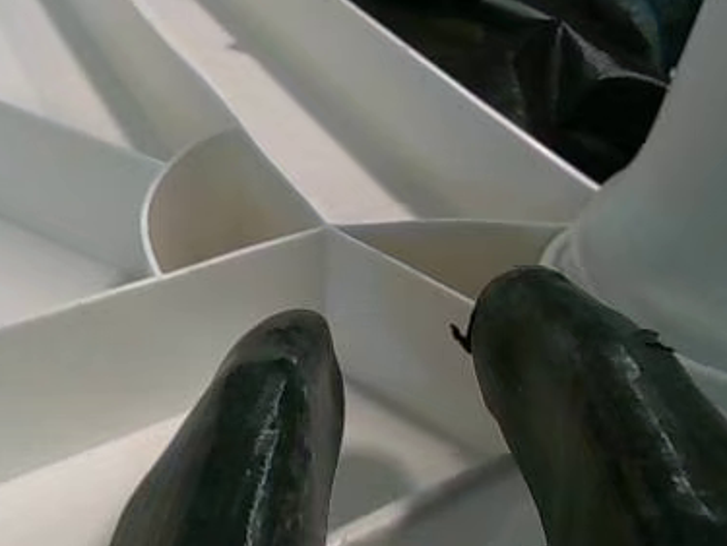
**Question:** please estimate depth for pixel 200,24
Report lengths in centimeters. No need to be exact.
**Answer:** 26 centimeters.

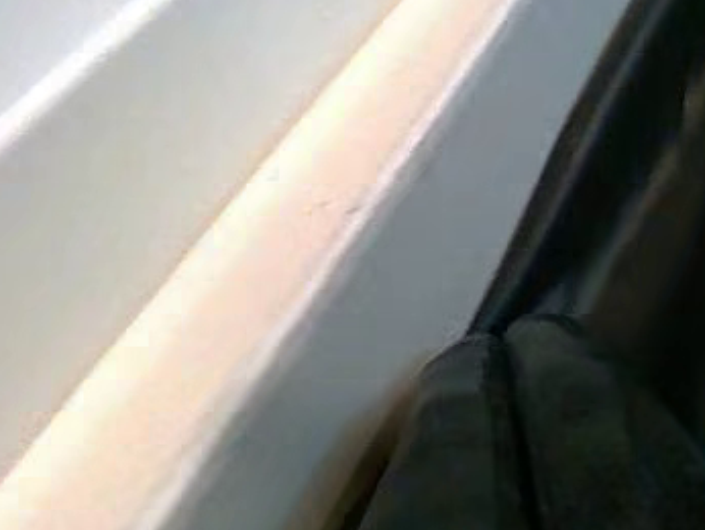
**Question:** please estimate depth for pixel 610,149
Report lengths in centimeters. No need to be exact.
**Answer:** 11 centimeters.

